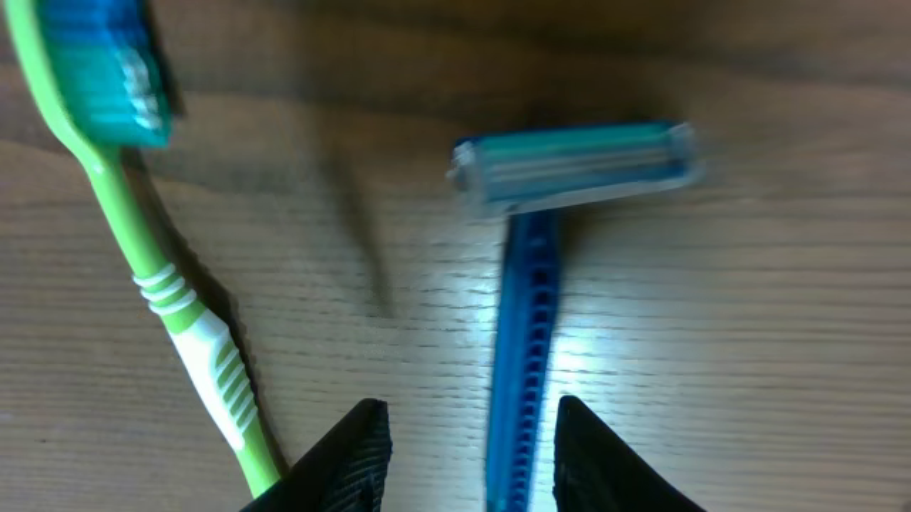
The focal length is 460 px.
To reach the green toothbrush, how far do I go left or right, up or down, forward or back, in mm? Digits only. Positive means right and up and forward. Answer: [-59, +72, +10]
